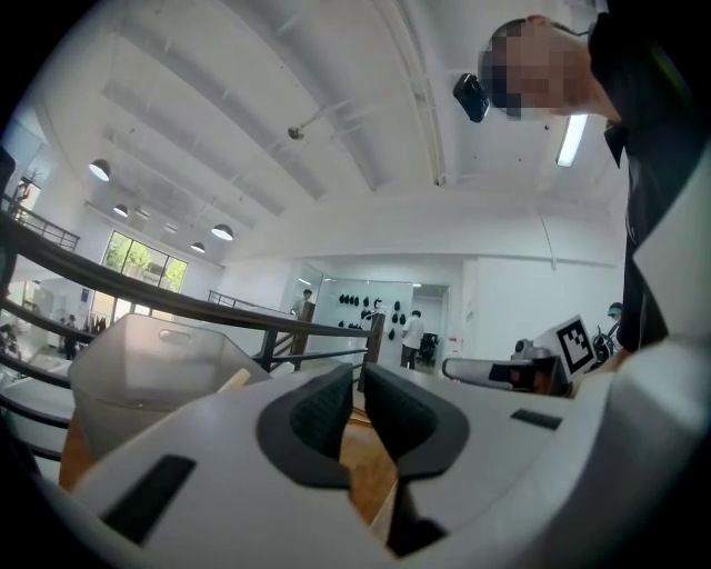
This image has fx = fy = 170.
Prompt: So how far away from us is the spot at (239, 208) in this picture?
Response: 4.098 m.

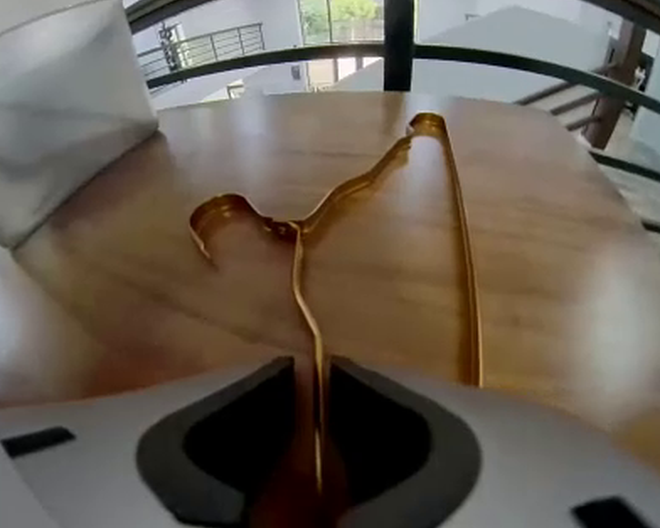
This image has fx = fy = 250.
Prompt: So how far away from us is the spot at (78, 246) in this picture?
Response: 0.175 m.

